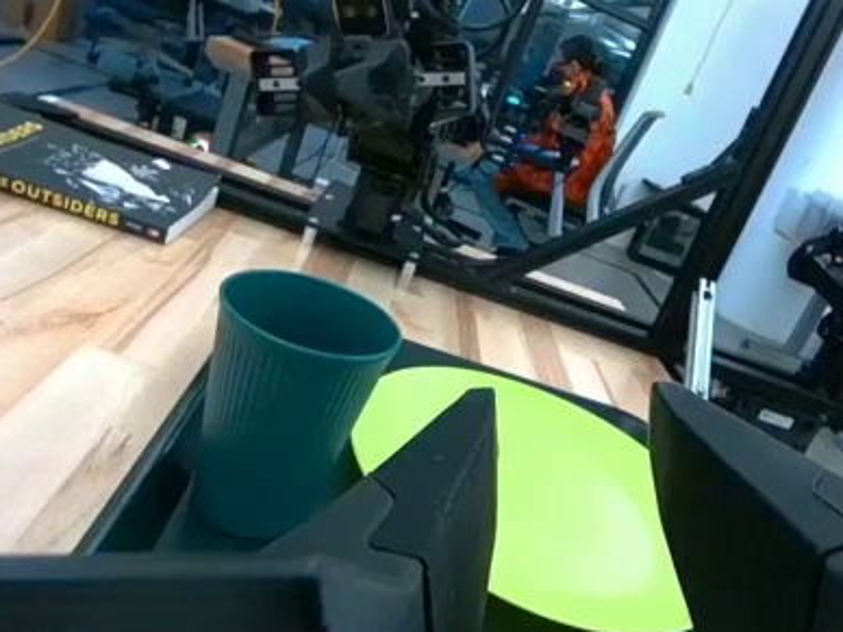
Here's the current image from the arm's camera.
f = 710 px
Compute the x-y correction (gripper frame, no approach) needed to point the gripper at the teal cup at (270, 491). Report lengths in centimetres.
left by 11.4 centimetres, then down by 13.0 centimetres
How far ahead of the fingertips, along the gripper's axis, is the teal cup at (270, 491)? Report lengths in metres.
0.161 metres
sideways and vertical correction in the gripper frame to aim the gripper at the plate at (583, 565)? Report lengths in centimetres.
right by 3.3 centimetres, then down by 22.5 centimetres
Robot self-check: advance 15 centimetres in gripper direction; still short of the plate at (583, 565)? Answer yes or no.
yes
